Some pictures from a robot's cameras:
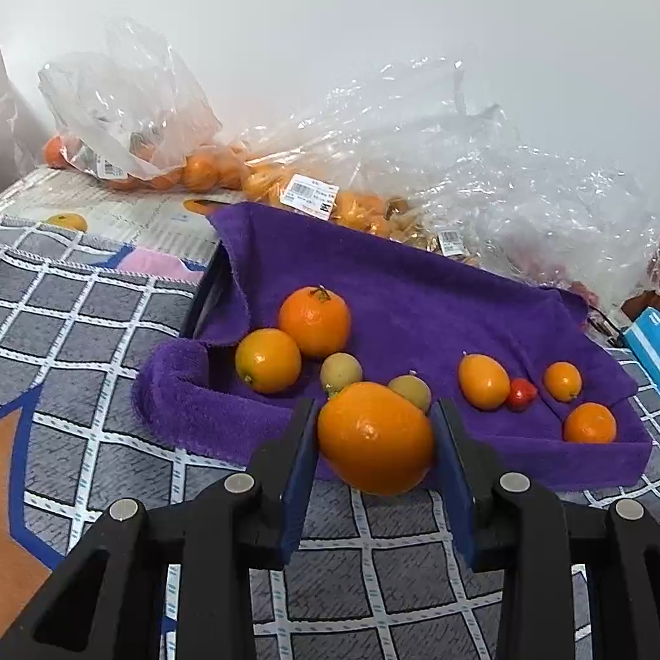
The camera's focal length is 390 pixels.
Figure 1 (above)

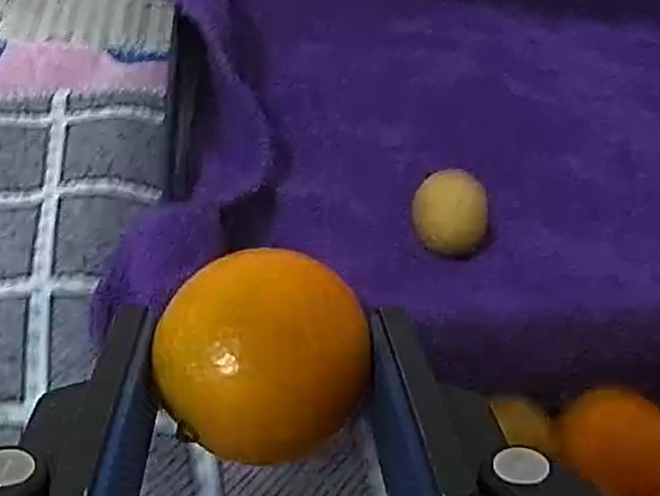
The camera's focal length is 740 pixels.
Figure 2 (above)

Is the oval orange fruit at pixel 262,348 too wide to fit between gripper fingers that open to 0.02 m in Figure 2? Yes
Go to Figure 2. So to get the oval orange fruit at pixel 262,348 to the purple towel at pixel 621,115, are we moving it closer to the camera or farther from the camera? Farther
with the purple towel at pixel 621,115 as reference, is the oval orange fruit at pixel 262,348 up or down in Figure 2 Down
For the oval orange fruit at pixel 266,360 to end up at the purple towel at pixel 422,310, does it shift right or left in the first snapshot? Right
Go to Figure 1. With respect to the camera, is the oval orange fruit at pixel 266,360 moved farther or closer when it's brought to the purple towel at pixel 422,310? Farther
